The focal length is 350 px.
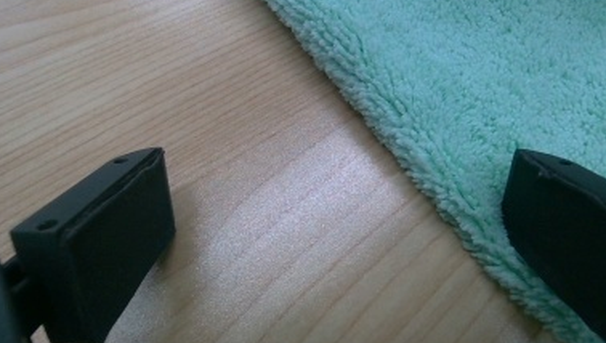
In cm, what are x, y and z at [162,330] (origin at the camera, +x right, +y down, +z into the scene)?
(-3.4, 3.9, 8.6)

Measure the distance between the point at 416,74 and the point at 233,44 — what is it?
0.06m

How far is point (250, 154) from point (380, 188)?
0.130 ft

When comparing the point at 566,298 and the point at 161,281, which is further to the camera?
the point at 161,281

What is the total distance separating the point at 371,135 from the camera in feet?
0.34

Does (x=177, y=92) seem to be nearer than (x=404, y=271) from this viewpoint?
No

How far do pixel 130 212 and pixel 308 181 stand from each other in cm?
4.8

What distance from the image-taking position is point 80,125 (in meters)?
0.11

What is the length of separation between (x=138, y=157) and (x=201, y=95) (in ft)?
0.14

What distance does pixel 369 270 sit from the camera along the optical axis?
0.301 ft

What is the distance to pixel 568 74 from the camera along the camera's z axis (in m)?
0.11

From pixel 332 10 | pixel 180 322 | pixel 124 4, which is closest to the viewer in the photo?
pixel 180 322

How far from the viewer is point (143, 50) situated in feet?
0.40

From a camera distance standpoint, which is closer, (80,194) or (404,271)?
(80,194)

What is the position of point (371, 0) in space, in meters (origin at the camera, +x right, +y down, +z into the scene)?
(0.023, -0.057, 0.115)

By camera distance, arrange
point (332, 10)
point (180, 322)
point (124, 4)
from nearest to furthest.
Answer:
1. point (180, 322)
2. point (332, 10)
3. point (124, 4)

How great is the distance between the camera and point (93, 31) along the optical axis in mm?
124

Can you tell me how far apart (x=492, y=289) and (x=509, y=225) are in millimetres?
18

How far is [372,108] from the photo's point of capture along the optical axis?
0.10 metres

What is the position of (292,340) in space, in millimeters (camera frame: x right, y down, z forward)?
(-2, 41, 85)

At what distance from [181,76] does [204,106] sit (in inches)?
0.59

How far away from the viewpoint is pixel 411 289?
9.0 centimetres

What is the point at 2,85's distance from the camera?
11.5 centimetres
